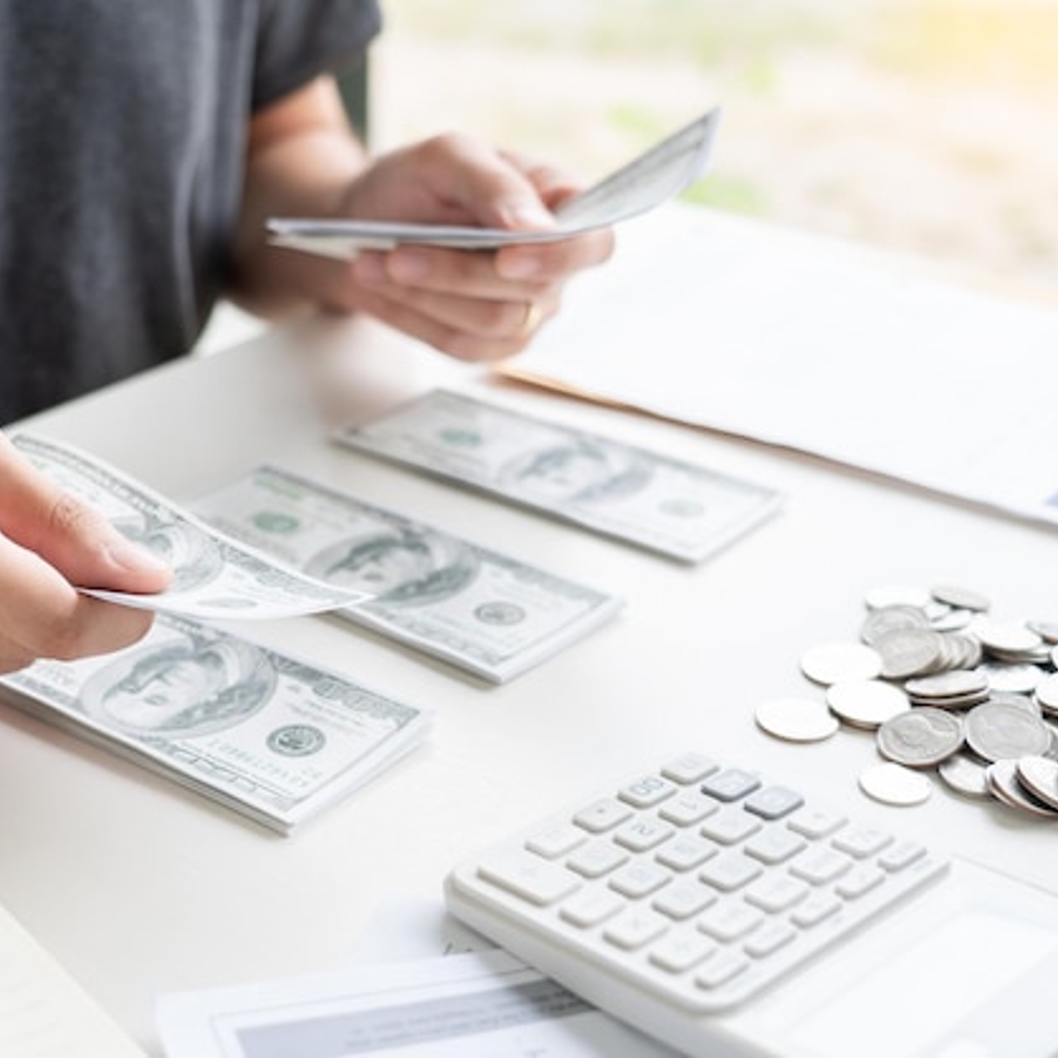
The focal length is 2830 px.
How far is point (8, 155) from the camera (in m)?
1.024
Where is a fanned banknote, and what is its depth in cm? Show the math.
Pixel: (570, 216)
Edges: (272, 241), (707, 160)
Apparent size = sqrt((707 - 272)^2 + (241 - 160)^2) = 442 px
Actual size: about 14.3 cm
Depth = focal length * actual size / apparent size = 2830 * 14.3 / 442 = 91.6 cm
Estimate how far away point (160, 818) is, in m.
0.725
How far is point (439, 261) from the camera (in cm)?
93.0
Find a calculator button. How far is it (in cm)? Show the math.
Pixel: (530, 877)
Edges: (479, 866), (575, 887)
Apparent size = sqrt((575 - 479)^2 + (887 - 866)^2) = 98 px
Actual size: about 2.4 cm
Depth = focal length * actual size / apparent size = 2830 * 2.4 / 98 = 69.3 cm
